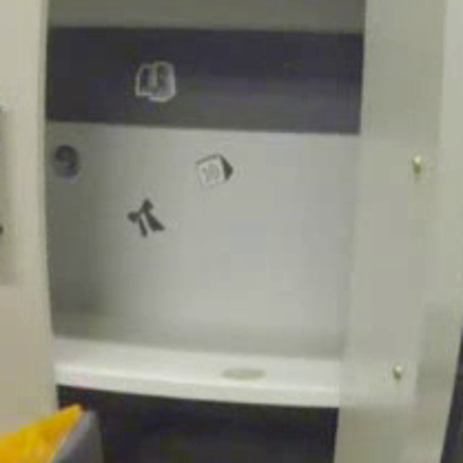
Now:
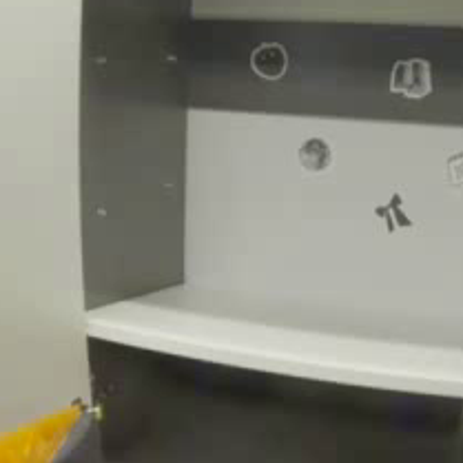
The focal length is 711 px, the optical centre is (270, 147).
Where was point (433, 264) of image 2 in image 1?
[183, 268]
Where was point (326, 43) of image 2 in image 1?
[70, 48]
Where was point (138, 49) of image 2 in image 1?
out of view
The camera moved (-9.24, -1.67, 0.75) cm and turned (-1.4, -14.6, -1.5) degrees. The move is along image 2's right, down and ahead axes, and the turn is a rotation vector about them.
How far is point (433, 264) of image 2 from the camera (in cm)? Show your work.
In image 1: (183, 268)
Lens distortion: too large to triangulate
Estimated depth ≈ 90.1 cm
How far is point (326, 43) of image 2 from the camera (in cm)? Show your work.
In image 1: (70, 48)
Lens distortion: too large to triangulate
Estimated depth ≈ 88.1 cm
